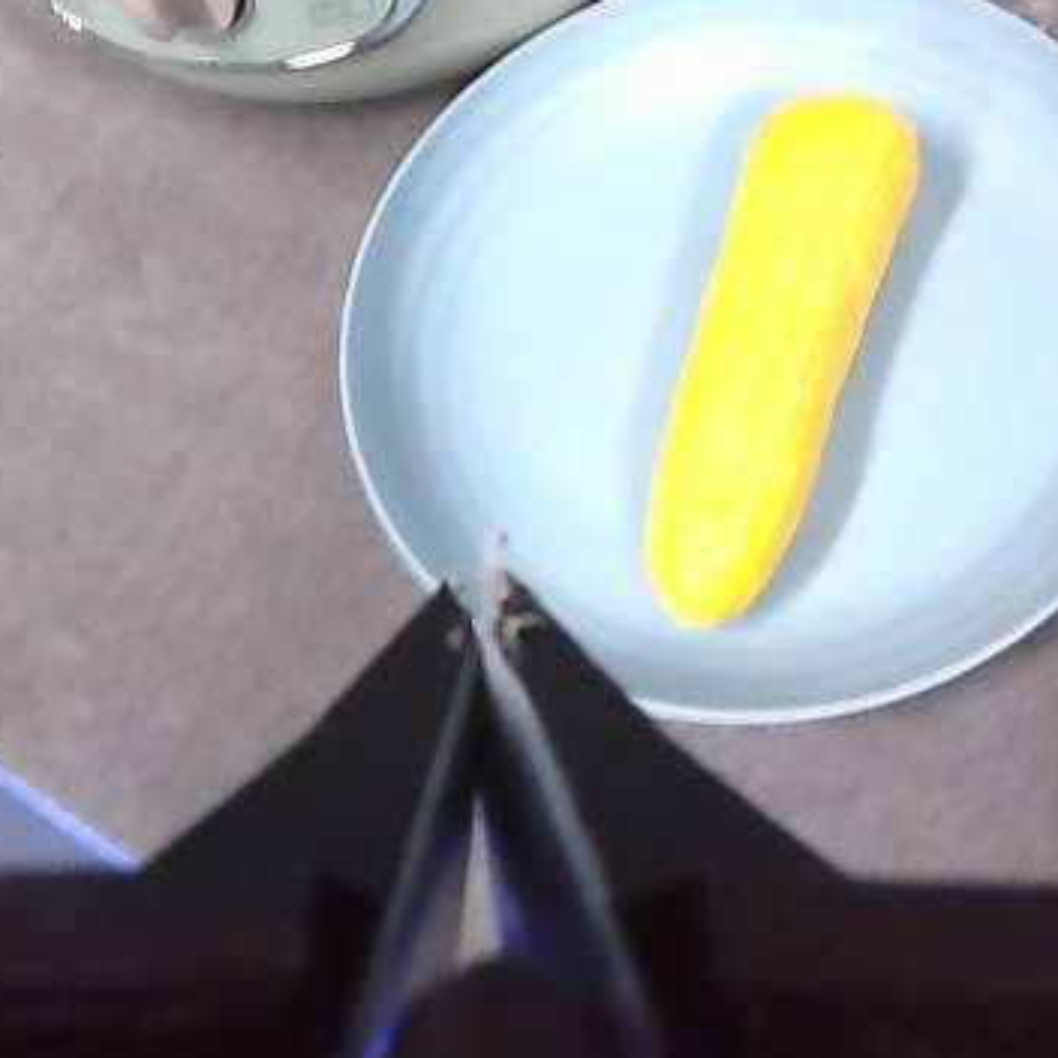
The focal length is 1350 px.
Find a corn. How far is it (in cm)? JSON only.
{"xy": [831, 166], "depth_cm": 31.6}
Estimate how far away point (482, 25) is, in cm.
36.6
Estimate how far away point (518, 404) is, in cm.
34.9
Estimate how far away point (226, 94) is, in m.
0.393
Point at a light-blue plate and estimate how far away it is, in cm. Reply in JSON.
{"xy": [530, 272], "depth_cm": 36.6}
